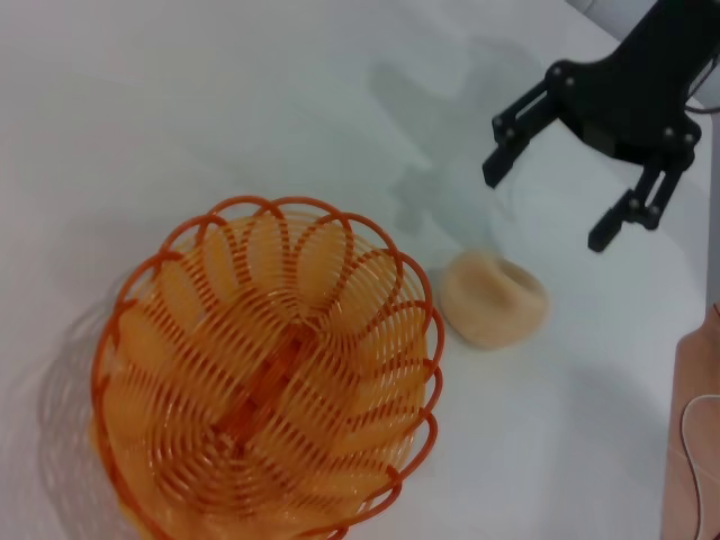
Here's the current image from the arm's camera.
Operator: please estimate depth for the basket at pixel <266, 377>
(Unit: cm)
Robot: 29.9 cm.
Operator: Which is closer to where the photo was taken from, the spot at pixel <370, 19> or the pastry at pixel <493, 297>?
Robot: The pastry at pixel <493, 297>.
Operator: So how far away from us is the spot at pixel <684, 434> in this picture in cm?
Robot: 148.7 cm.
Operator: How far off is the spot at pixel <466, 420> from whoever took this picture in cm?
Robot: 36.0 cm.
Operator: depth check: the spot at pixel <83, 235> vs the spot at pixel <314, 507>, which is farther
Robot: The spot at pixel <83, 235>.
